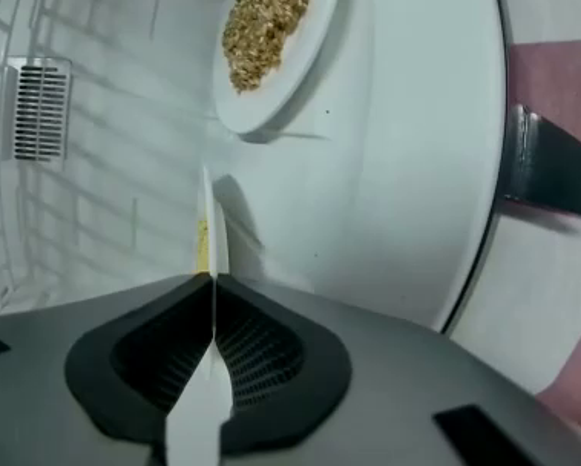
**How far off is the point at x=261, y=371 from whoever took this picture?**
9.1 centimetres

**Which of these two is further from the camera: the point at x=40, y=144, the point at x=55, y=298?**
the point at x=55, y=298

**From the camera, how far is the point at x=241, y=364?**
10.1 centimetres

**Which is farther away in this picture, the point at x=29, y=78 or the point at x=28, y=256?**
the point at x=28, y=256

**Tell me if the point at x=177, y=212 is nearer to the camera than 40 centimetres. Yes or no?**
yes

